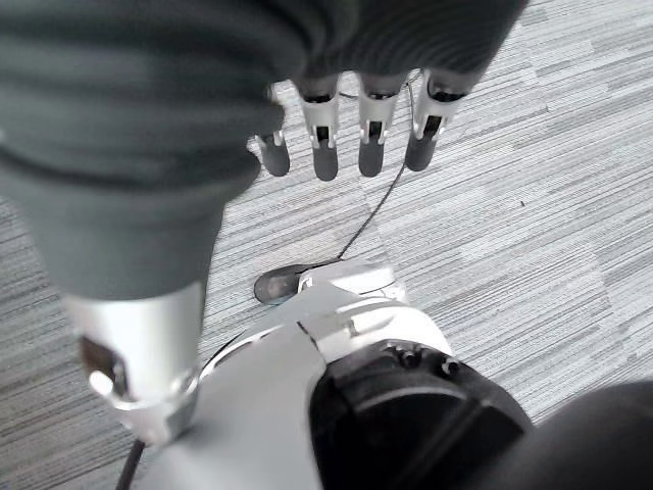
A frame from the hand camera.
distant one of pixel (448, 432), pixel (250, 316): Pixel (250, 316)
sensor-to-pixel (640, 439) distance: 51 millimeters
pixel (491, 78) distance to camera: 608 millimeters
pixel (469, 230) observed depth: 611 millimeters
